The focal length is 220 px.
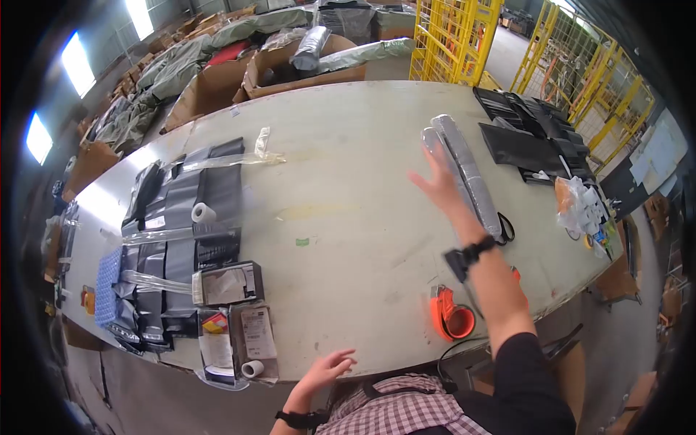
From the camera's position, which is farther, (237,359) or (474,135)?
(474,135)

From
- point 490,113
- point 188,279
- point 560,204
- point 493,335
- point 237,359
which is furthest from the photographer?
point 490,113

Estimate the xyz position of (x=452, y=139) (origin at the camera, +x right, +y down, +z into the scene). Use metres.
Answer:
(0.351, -0.316, 0.714)

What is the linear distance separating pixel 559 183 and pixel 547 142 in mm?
310

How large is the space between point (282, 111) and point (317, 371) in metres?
0.971

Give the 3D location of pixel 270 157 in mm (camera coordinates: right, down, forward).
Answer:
(-314, -254, 750)

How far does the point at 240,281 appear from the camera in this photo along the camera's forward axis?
55.8cm

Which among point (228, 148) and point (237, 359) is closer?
point (237, 359)

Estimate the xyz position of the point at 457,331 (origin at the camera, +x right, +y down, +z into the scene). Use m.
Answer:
(0.269, 0.281, 0.507)

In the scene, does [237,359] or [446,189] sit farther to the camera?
[237,359]

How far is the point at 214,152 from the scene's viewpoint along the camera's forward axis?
760mm

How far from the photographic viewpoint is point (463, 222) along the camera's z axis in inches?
14.29

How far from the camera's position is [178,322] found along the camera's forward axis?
49.3 cm

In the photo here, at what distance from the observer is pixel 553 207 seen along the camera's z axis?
67.0 centimetres

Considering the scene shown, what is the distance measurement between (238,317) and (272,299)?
118 millimetres

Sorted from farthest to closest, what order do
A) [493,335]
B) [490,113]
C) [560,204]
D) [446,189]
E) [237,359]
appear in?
[490,113] > [560,204] > [237,359] > [446,189] > [493,335]

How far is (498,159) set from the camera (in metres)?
0.752

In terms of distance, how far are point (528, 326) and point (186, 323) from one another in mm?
857

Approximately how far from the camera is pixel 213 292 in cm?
53.4

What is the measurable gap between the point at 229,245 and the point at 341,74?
39.90 inches

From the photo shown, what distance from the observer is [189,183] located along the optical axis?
0.664 meters

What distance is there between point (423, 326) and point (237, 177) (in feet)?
2.554

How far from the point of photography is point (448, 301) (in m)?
0.500
